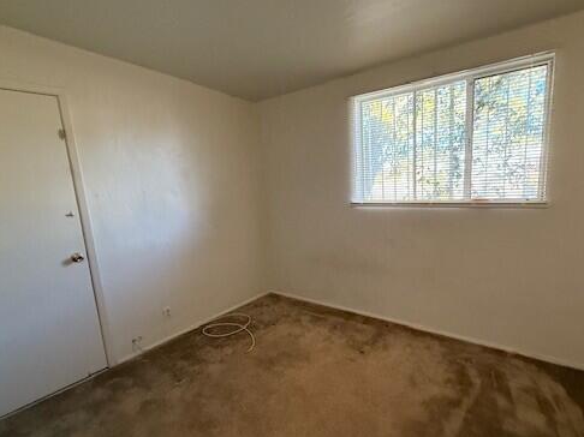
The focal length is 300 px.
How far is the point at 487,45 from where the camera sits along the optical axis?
2210 mm

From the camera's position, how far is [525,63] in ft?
6.81

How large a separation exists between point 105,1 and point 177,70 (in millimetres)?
1009

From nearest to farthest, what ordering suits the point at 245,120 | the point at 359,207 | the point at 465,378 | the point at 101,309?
1. the point at 465,378
2. the point at 101,309
3. the point at 359,207
4. the point at 245,120

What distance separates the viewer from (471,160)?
233cm

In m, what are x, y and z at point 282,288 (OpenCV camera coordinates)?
(-0.11, 0.92, 3.90)

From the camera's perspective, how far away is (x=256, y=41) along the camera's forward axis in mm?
2252

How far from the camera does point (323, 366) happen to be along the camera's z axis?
2.27 m

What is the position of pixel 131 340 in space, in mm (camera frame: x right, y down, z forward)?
(-1375, 1059, 2630)

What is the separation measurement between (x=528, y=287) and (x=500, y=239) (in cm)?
40

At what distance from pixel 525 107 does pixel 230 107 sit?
9.05 ft

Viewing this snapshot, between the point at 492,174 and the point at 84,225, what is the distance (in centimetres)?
311

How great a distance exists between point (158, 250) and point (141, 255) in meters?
0.16

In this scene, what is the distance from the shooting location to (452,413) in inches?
67.5

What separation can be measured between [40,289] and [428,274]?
2996mm

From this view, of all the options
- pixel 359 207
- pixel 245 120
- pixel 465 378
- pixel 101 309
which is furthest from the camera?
pixel 245 120

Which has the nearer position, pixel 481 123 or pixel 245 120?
pixel 481 123

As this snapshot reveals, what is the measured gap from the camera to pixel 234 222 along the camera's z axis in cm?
360

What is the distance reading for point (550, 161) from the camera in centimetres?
200

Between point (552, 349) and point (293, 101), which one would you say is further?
point (293, 101)

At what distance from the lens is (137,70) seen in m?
2.67

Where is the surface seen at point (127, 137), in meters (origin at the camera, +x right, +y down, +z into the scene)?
(-1.36, -0.67, 2.62)

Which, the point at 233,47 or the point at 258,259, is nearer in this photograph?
the point at 233,47
